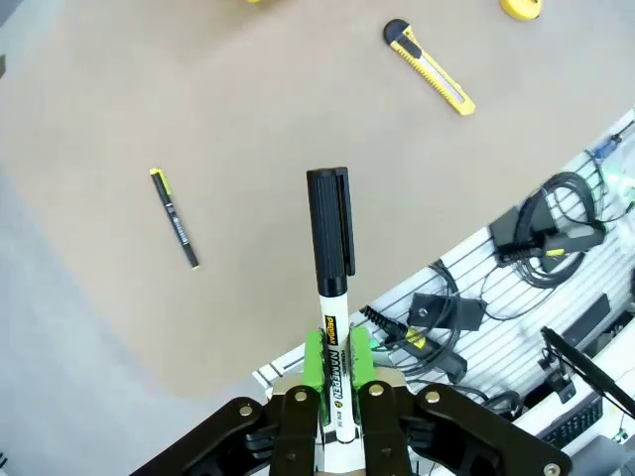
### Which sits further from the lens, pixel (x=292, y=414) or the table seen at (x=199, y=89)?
The table seen at (x=199, y=89) is further away.

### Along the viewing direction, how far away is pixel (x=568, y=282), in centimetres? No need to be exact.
Maybe 63 cm.

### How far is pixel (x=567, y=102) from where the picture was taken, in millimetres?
Close to 395 mm.

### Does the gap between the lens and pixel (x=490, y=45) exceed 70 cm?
No.

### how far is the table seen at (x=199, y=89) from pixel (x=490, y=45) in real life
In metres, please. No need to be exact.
About 0.37 m, straight-line.

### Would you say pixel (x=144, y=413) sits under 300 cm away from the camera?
Yes.

